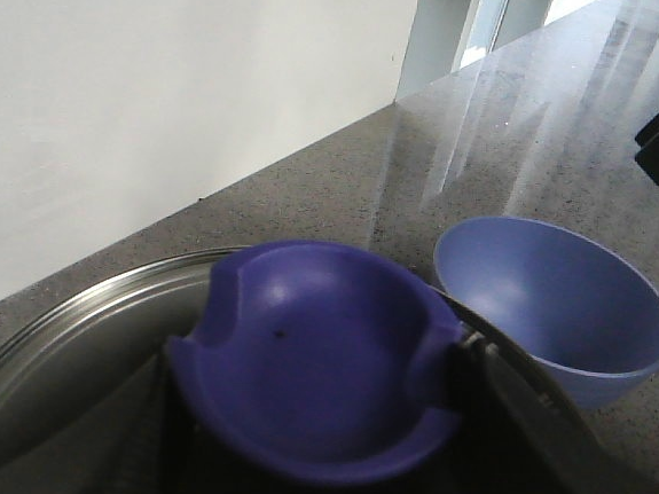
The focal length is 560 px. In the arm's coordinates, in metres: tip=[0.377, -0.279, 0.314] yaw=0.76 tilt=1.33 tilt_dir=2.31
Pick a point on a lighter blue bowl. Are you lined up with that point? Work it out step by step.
Lighter blue bowl: pixel (565, 296)
Going straight down, the gripper lands at: (323, 381)
Gap right in the image ≈ 0.194 m
Gap up in the image ≈ 0.228 m
Image right, in the arm's axes = (cos(yaw), sin(yaw)) = (cos(0.76), sin(0.76)) = (0.725, 0.689)
Image up, in the arm's axes = (-sin(yaw), cos(yaw)) = (-0.689, 0.725)
Move = gap right × image right + gap up × image up = 0.194 × (0.725, 0.689) + 0.228 × (-0.689, 0.725) = (-0.016, 0.299) m
Goal = tip + move = (0.377, -0.279) + (-0.016, 0.299) = (0.361, 0.020) m
Length of the move = √((-0.016)² + 0.299²) = 0.299 m
Lined up (within 0.02 m)? 0.299 ≥ 0.02, so no
